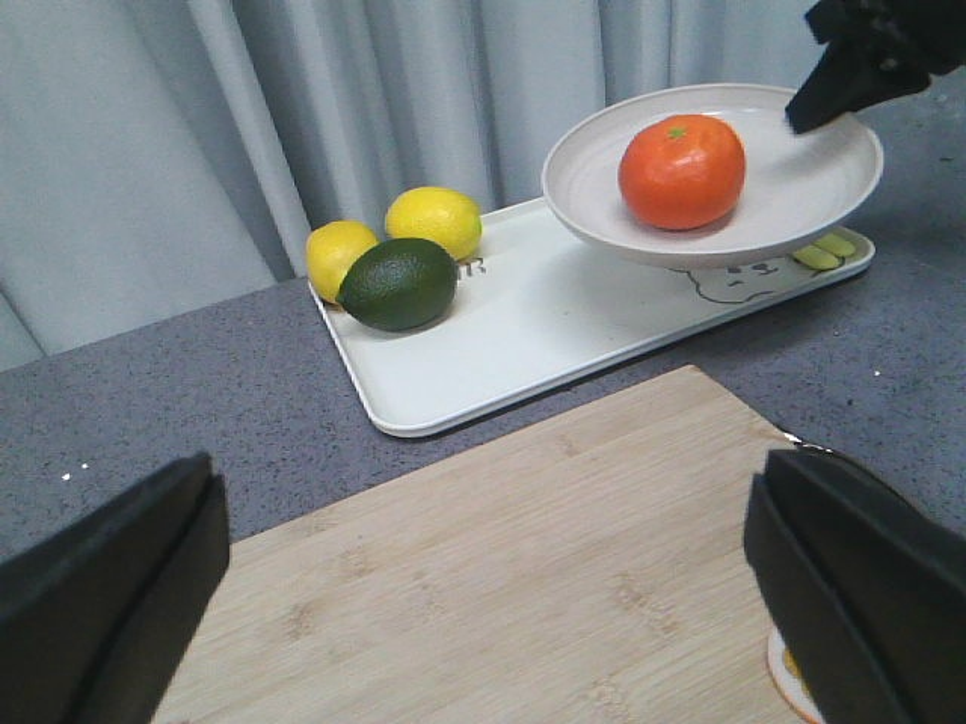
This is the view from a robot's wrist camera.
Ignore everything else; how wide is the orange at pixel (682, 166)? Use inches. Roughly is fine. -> Somewhere near 3 in.
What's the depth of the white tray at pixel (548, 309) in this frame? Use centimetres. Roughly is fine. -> About 54 cm.
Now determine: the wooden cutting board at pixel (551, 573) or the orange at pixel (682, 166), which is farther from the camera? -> The farther one is the orange.
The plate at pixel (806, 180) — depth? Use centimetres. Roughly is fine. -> It's roughly 46 cm from the lens.
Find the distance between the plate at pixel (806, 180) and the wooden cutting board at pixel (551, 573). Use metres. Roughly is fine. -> Straight line: 0.29 m.
